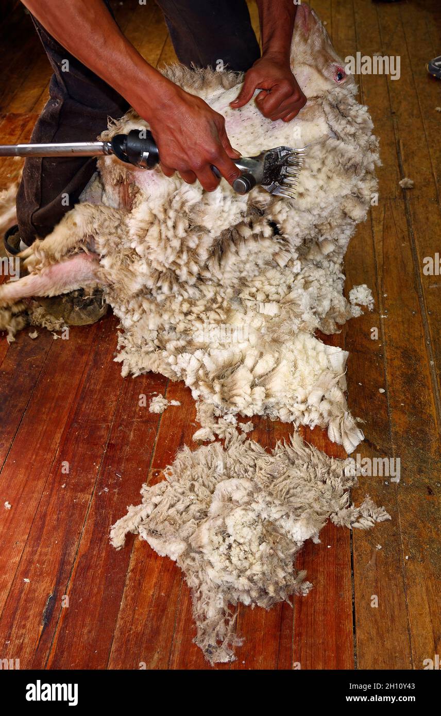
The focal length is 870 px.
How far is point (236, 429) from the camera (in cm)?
135.3
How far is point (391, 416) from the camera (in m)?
1.366
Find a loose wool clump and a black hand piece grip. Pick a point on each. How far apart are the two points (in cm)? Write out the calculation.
Loose wool clump: at (243, 524), depth: about 118.5 cm
Black hand piece grip: at (136, 148), depth: about 119.1 cm
Difference across the image: about 53.3 cm
Depth difference = 119.1 - 118.5 = 0.6 cm
Straight-line distance = sqrt(difference across the image^2 + depth difference^2) = sqrt(53.3^2 + 0.6^2) = 53.3 cm
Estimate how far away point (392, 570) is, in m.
1.192
